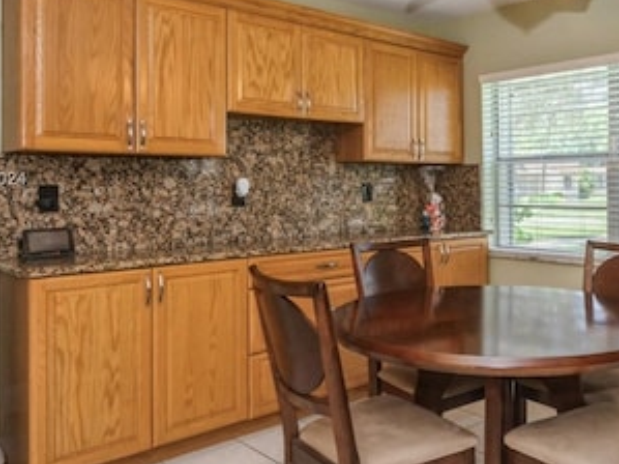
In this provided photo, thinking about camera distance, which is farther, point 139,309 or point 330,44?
point 330,44

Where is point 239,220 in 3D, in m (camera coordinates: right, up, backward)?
(-0.38, 0.08, -3.86)

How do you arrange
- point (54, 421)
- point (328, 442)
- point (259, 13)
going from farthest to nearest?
point (259, 13), point (54, 421), point (328, 442)

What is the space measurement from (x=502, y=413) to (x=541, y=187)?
2.42 metres

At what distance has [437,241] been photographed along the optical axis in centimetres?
400

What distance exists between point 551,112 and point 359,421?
2.66 meters

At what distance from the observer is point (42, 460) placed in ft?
9.29

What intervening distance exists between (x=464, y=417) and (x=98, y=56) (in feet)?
8.33

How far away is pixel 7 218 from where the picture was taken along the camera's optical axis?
3191 millimetres

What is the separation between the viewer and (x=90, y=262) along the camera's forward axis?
9.71 ft

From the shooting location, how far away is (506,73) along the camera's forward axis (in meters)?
4.13

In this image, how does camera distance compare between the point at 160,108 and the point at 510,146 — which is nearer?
the point at 160,108

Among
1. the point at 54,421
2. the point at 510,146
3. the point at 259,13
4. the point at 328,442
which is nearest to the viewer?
the point at 328,442

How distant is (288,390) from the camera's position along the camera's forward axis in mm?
2066

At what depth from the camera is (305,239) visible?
13.1 feet

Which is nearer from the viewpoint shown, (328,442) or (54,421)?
(328,442)

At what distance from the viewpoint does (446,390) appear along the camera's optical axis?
243 centimetres

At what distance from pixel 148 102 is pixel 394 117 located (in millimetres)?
1603

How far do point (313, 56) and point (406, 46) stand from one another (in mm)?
774

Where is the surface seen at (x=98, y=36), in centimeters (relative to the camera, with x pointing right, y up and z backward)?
(-93, 89, -303)

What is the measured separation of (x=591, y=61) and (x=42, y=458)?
3395mm

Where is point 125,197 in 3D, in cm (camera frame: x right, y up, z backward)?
(-91, 19, -350)

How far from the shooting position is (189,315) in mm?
3137
